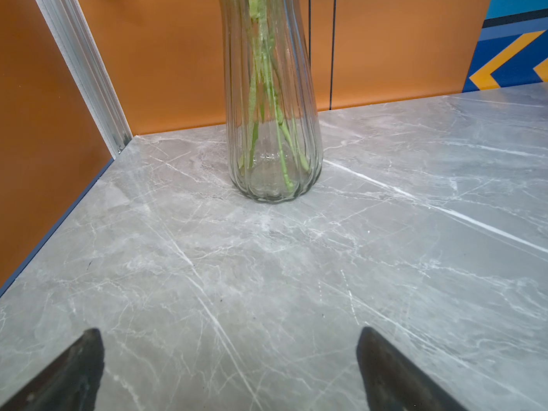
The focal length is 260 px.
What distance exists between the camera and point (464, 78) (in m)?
0.465

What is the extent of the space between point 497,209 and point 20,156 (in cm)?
52.5

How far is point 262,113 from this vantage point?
9.19 inches

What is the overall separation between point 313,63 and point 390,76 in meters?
0.127

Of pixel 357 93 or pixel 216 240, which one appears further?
pixel 357 93

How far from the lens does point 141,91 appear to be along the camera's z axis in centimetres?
44.9

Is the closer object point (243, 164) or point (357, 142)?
point (243, 164)

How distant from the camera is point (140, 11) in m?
0.373

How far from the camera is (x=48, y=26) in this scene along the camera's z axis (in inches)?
13.39

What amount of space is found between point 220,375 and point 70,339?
0.124 metres

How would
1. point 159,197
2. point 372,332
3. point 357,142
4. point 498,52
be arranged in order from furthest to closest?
point 498,52 → point 357,142 → point 159,197 → point 372,332

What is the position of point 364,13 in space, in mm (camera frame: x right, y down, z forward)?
(129, -265, 400)

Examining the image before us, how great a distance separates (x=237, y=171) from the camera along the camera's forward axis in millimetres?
270

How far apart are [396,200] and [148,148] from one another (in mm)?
365

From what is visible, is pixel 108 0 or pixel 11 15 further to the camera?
pixel 108 0

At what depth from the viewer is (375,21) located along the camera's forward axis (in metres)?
0.408

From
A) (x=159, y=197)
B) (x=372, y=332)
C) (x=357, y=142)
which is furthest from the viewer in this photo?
(x=357, y=142)

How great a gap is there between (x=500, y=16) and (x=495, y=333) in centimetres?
43.7

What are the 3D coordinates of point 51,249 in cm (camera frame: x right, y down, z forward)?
(-24.6, 4.6, 25.5)

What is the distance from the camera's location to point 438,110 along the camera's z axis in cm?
40.0

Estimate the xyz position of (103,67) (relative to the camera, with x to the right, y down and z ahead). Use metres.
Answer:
(-0.309, -0.234, 0.417)

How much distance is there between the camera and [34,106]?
0.315 metres

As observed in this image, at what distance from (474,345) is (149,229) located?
0.271 meters
